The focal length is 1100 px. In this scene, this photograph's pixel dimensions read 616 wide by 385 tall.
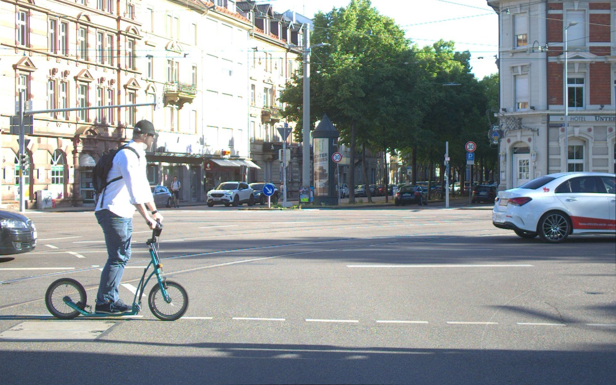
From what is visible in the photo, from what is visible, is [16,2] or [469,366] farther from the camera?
[16,2]

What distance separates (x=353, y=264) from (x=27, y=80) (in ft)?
155

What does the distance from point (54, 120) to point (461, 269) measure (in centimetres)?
5044

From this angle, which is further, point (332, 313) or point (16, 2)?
point (16, 2)

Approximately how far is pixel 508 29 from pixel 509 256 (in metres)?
42.6

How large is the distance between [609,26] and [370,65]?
16119 millimetres

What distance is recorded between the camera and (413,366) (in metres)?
8.56

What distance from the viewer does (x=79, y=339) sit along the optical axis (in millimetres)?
9361

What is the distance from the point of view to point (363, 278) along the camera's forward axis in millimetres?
15319

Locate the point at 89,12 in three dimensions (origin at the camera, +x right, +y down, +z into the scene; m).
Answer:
(-13.44, -10.91, 68.39)

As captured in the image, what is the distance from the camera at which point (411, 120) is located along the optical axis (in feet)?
228

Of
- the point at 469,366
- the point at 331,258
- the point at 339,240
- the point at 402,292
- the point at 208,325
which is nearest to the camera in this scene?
the point at 469,366

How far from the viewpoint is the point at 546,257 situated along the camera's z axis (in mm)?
19014

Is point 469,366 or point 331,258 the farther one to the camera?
point 331,258

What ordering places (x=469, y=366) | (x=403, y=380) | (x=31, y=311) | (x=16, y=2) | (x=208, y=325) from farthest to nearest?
(x=16, y=2) > (x=31, y=311) > (x=208, y=325) > (x=469, y=366) > (x=403, y=380)

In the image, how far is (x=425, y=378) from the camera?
807cm

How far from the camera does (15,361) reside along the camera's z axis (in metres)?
8.30

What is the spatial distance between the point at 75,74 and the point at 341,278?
54.0m

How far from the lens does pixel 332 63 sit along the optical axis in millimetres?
67618

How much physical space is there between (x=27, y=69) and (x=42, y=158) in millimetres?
5159

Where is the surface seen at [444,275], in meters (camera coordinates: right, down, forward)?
(1.98, 1.24, 15.73)

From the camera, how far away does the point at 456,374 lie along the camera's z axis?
27.2ft

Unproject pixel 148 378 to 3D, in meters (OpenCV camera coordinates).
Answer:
(-1.14, 1.36, 7.91)
